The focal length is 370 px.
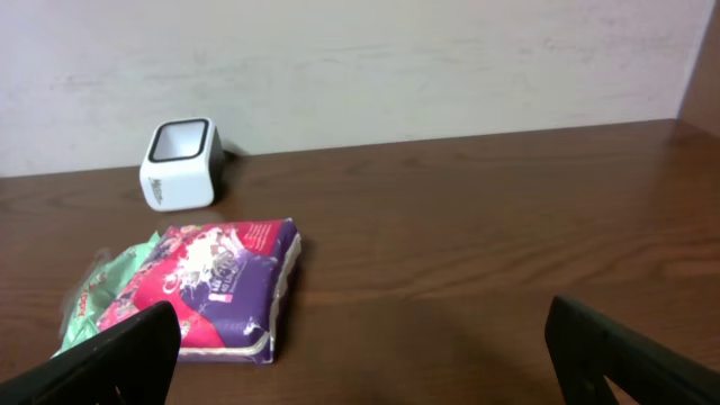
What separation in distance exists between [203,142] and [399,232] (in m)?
0.289

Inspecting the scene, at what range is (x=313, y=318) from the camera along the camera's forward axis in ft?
1.008

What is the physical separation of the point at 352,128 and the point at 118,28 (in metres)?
0.368

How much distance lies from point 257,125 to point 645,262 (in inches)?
21.01

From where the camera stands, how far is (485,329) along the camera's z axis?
0.929 ft

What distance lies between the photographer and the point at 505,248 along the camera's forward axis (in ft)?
1.187

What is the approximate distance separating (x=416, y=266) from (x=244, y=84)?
0.395m

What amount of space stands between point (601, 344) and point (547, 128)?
61.9 cm

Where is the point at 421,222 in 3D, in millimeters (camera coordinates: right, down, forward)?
(73, 24, 412)

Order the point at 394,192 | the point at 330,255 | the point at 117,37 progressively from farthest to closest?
the point at 117,37
the point at 394,192
the point at 330,255

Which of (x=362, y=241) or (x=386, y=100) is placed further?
(x=386, y=100)

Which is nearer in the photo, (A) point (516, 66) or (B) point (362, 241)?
(B) point (362, 241)

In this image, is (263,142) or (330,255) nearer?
(330,255)

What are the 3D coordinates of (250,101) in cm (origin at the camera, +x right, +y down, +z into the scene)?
(-16.8, -15.7, 57.5)

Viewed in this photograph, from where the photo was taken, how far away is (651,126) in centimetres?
58.2

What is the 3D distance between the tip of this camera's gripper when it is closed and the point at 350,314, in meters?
0.222

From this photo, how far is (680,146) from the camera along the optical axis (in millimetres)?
514

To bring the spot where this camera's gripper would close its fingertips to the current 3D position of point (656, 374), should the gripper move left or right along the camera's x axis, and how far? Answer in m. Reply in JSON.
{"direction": "right", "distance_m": 0.051}

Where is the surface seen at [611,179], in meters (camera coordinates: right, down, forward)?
(0.321, -0.027, 0.455)

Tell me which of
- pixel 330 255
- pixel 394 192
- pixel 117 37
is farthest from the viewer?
pixel 117 37

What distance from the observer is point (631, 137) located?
0.552m

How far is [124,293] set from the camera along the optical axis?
0.890 ft

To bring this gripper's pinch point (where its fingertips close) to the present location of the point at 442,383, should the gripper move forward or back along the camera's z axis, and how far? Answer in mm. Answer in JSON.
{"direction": "forward", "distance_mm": 154}

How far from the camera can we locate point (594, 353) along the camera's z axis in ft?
0.251

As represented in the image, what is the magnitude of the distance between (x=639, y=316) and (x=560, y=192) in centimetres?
19.0

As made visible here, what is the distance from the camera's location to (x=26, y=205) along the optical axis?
0.535 m

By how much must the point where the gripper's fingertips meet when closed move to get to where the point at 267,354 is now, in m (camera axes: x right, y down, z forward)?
(-0.064, 0.076, 0.166)
